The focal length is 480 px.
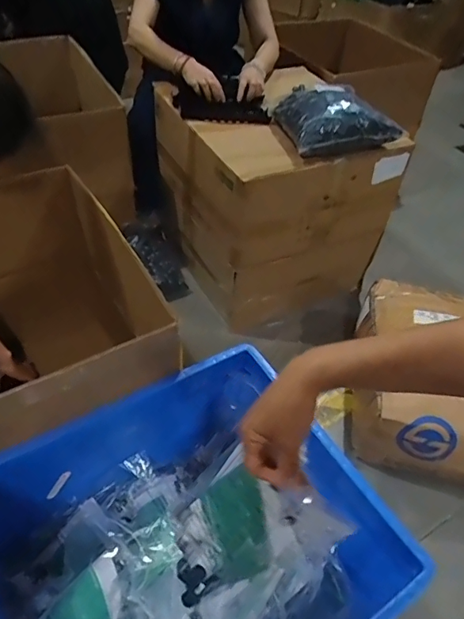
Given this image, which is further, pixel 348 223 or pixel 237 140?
pixel 348 223

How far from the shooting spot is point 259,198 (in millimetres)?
1119

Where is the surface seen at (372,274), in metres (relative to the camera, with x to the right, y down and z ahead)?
(0.491, -0.123, 1.669)

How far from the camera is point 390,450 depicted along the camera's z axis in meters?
1.12

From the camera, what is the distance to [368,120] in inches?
45.68

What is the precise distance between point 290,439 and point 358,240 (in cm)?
107.2

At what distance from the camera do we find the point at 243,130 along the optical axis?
1.25 m

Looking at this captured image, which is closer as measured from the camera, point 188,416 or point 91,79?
point 188,416

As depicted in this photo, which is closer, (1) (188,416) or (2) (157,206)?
(1) (188,416)

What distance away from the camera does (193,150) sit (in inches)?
49.99

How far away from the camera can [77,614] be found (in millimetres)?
787

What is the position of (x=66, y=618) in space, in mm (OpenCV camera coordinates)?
(-275, 512, 791)

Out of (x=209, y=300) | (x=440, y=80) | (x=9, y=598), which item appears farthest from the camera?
(x=440, y=80)

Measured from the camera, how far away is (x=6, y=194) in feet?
3.40

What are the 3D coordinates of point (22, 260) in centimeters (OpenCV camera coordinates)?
(-50.4, -11.9, 114.9)

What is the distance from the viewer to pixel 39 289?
1208mm

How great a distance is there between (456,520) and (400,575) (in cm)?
52.7

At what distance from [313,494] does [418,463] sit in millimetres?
778

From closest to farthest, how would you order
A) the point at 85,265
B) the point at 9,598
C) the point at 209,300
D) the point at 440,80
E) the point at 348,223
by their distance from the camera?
1. the point at 9,598
2. the point at 85,265
3. the point at 348,223
4. the point at 209,300
5. the point at 440,80

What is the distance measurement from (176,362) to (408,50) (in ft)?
4.87

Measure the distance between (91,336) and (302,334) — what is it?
24.61 inches

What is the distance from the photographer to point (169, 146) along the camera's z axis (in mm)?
1404

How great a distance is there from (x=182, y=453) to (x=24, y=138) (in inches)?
27.59
